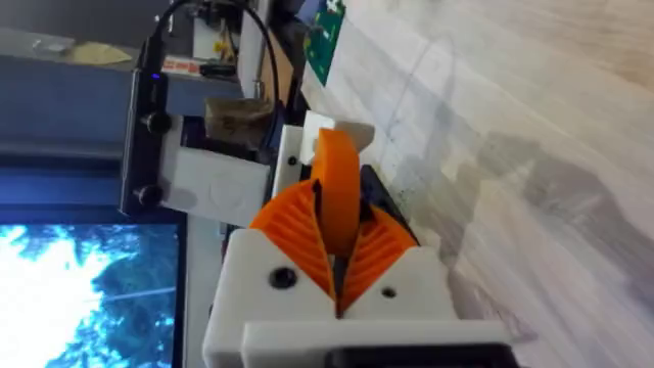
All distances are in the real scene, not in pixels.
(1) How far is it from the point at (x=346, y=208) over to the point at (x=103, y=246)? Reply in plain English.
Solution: The distance is about 132.8 in.
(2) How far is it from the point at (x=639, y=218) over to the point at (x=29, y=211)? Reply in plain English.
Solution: The distance is about 132.8 in.
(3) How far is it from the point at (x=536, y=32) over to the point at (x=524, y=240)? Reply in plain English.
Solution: The distance is about 6.6 in.
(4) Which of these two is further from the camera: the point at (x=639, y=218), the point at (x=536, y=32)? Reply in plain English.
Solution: The point at (x=536, y=32) lies farther out.
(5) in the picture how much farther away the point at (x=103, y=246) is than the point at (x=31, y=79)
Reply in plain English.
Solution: Estimated 22.0 in.
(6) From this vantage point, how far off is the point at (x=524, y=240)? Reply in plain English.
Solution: The point at (x=524, y=240) sits about 11.8 in away.
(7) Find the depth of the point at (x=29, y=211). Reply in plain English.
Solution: I'd estimate 104.4 in.
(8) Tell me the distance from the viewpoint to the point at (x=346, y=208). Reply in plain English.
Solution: Maybe 7.2 in.
